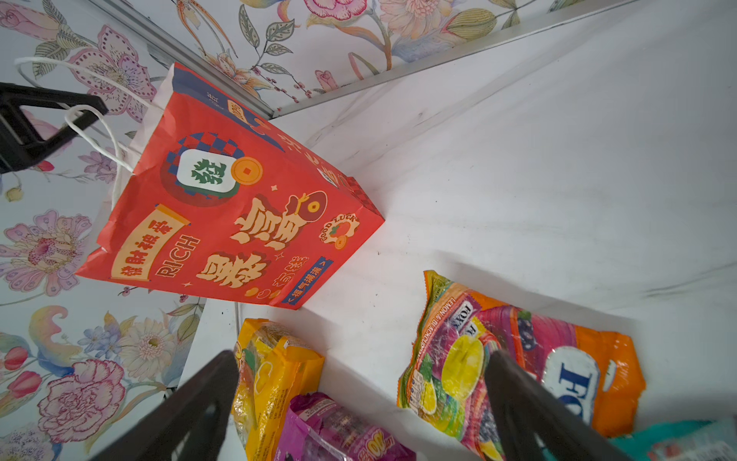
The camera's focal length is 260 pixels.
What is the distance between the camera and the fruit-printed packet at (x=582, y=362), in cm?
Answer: 18.8
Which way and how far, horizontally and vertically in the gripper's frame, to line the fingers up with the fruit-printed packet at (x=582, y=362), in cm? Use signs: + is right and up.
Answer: 16.6, -8.5
